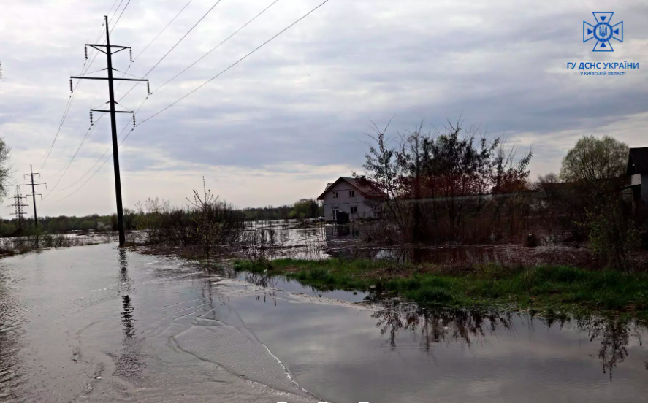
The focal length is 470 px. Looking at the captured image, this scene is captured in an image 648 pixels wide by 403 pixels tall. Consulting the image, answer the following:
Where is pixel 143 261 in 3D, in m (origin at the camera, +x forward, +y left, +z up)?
(22.33, 8.58, -2.86)

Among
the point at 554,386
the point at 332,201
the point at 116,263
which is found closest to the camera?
the point at 554,386

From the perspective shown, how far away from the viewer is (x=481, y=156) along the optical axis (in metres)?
24.8

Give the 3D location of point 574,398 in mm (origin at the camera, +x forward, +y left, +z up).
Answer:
(4969, -2651, -2083)

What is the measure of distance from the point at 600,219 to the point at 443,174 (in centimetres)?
1368

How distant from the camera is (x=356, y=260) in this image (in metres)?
15.9

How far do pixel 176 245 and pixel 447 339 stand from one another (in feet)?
92.2

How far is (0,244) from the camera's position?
143 ft

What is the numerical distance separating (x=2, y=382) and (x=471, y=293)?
832 cm

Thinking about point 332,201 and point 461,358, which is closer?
point 461,358

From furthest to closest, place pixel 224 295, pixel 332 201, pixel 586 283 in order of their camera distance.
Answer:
1. pixel 332 201
2. pixel 224 295
3. pixel 586 283

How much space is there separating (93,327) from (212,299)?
3.03m

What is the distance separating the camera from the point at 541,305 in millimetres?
8812

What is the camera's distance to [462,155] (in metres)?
24.5

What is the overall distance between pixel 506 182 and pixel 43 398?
23628 millimetres

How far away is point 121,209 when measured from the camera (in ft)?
107

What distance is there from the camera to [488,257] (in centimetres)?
1591

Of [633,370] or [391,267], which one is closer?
[633,370]

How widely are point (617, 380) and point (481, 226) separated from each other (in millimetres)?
16928

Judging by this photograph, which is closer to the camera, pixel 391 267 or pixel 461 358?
pixel 461 358

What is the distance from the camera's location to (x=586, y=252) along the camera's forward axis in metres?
13.7

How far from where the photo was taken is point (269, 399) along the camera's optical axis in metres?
5.31

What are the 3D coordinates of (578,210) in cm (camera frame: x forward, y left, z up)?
(1759, -955, -34)
